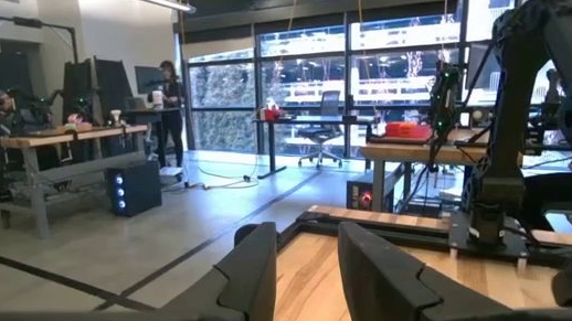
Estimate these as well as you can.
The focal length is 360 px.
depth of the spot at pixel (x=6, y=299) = 2.07m
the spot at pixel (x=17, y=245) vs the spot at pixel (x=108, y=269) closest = the spot at pixel (x=108, y=269)
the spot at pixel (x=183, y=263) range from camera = 2.52m
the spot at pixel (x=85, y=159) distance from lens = 3.48m
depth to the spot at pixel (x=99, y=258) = 2.60m
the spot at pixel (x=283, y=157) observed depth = 5.36m
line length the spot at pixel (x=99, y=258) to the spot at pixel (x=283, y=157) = 3.17m
